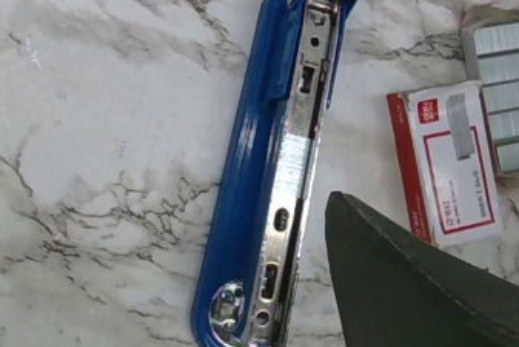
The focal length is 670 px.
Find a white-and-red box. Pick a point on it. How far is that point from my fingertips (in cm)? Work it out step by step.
Where the fingertips would meet: pixel (144, 208), depth ≈ 14.9 cm
White-and-red box: pixel (441, 124), depth ≈ 28.6 cm
Forward = object depth − fingertip depth = 28.6 − 14.9 = 13.7 cm
Right of the fingertips ≈ 12.1 cm
Down from the fingertips ≈ -1.9 cm
Total distance = √(forward² + right² + down²) = √(13.7² + 12.1² + (-1.9)²) = 18.4 cm
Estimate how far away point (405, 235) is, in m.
0.117
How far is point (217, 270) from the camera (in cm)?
26.6
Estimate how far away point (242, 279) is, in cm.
26.2
